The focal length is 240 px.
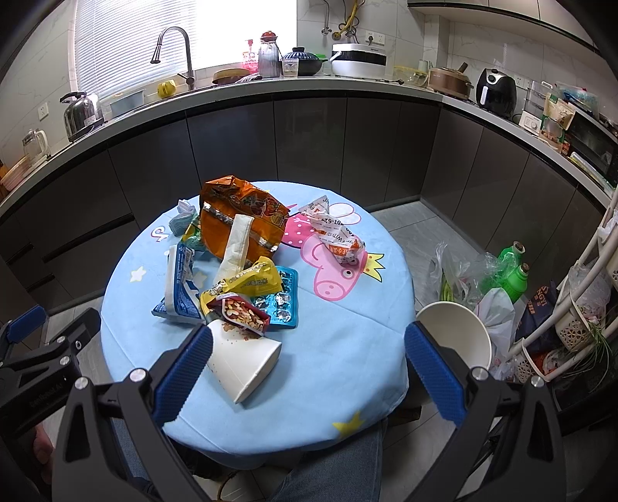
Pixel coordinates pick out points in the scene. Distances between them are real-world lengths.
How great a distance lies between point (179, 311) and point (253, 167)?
79.9cm

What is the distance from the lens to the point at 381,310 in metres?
0.319

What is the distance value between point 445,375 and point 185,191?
3.364 ft

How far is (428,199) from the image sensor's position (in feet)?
4.891

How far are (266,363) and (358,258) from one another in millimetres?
231

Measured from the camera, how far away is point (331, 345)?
11.24 inches

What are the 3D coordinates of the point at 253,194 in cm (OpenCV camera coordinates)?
(-8.5, -9.4, 34.4)

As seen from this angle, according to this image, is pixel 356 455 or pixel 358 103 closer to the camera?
pixel 356 455

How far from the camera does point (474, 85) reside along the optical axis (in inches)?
38.71

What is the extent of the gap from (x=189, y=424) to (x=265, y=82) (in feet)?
3.228

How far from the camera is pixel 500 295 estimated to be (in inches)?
27.23

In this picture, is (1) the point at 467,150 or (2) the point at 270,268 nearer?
(2) the point at 270,268

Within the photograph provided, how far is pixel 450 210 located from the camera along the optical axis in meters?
1.334

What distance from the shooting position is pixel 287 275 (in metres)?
0.354

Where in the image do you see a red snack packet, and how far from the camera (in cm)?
[239, 312], 25.0 cm

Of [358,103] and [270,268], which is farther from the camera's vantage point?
[358,103]

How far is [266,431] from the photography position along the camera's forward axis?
20.5cm

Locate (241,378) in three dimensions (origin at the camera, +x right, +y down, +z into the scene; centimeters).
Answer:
(-7.0, 12.5, 21.4)
